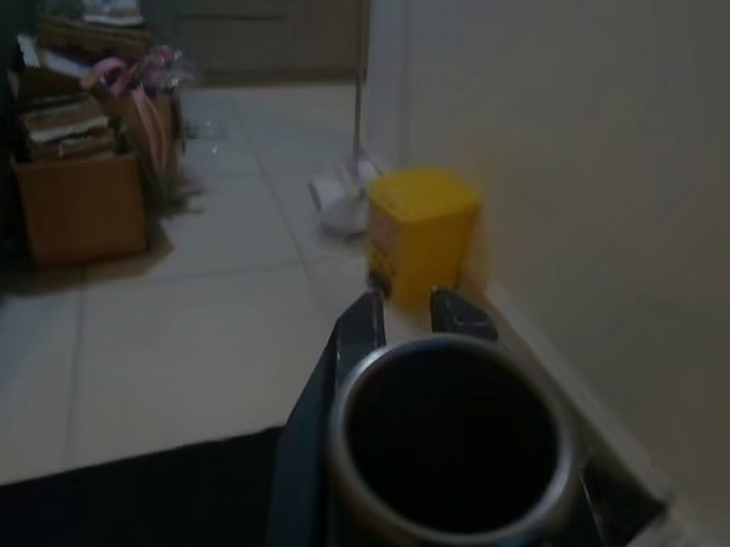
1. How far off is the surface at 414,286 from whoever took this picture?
138.7 centimeters
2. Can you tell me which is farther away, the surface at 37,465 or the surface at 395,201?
the surface at 395,201
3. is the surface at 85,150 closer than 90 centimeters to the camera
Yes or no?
no
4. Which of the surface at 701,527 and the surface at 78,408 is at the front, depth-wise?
the surface at 701,527
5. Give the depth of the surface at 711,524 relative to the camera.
88.4 centimeters
